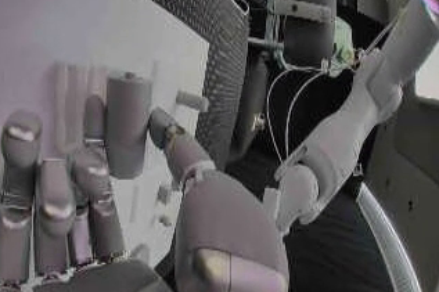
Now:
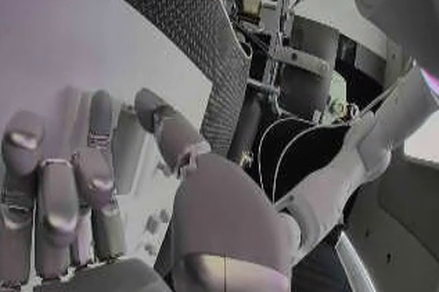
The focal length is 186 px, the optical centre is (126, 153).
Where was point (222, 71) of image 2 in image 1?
[221, 33]
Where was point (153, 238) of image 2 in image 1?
[165, 209]
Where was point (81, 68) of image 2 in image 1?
[67, 43]
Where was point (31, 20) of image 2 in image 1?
[12, 7]
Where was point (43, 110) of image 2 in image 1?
[35, 89]
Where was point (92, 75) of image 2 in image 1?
[79, 48]
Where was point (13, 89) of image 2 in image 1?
[3, 75]
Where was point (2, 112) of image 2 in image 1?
out of view
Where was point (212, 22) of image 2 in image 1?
out of view
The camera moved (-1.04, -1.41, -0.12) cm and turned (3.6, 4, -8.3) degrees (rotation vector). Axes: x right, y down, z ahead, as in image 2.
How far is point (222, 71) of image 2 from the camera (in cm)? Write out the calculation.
Same point in image 1: (221, 33)
Lens distortion: too large to triangulate
Depth ≈ 33.9 cm
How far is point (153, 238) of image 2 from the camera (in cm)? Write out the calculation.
Same point in image 1: (165, 209)
Lens distortion: too large to triangulate
Depth ≈ 32.2 cm
